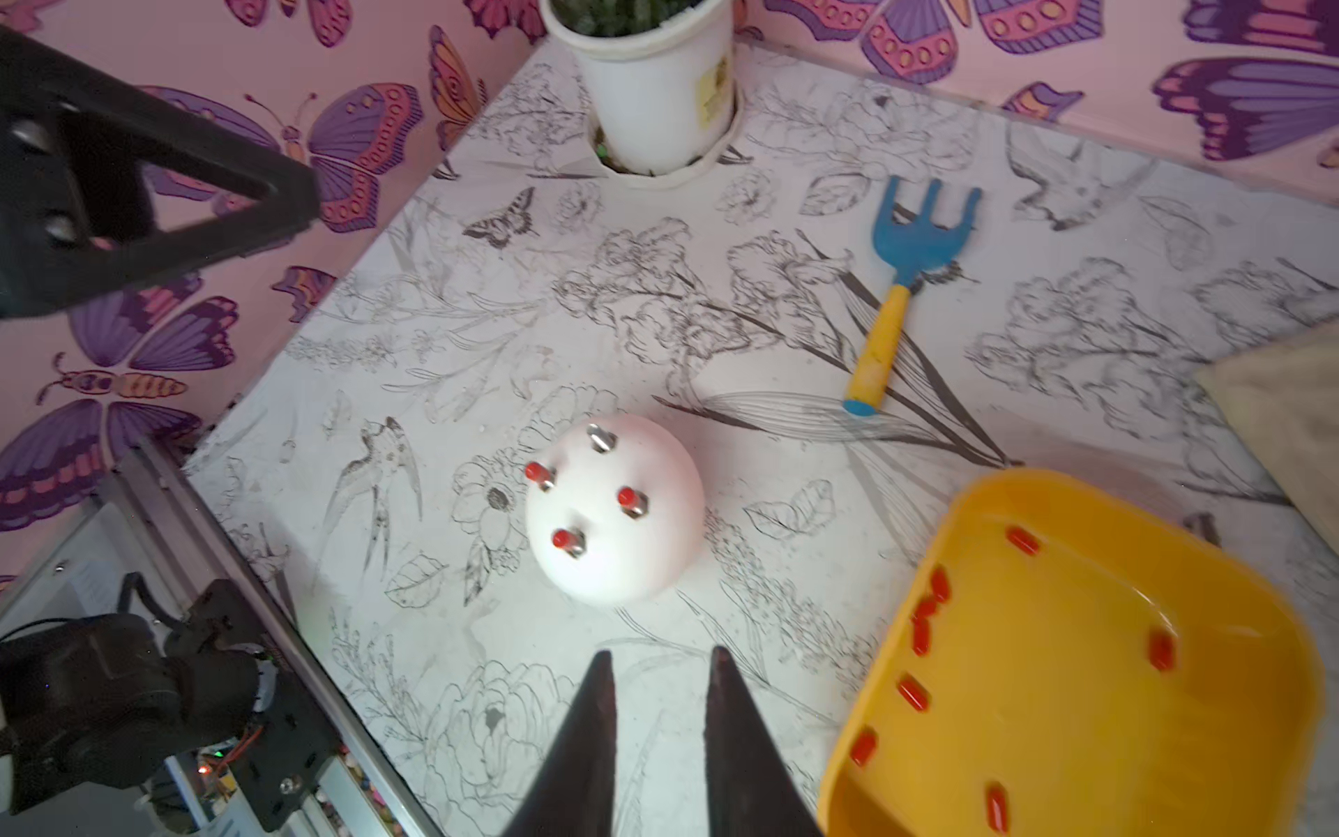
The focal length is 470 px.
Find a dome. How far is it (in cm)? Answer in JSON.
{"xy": [636, 566], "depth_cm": 26.4}
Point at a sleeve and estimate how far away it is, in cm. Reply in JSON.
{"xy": [911, 692], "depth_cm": 29.6}
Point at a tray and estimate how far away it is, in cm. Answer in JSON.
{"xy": [1072, 723], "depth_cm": 27.8}
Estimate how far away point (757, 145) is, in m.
0.472
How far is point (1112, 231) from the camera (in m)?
0.371
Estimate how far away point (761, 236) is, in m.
0.436
